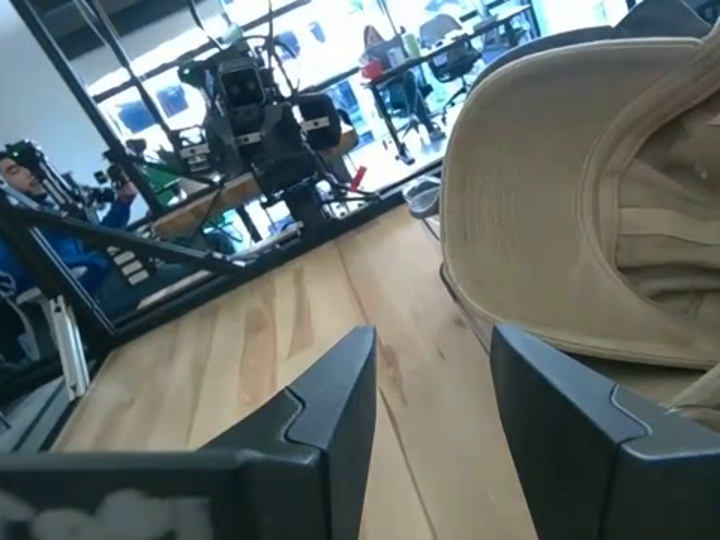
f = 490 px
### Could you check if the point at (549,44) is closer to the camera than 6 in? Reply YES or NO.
NO

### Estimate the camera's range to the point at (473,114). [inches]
Estimated at 10 in.

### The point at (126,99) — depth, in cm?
Close to 357 cm.

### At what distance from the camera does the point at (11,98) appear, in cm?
The camera is 327 cm from the point at (11,98).

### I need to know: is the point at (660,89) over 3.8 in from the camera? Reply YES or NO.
YES

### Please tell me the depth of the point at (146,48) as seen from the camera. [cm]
410 cm, roughly.

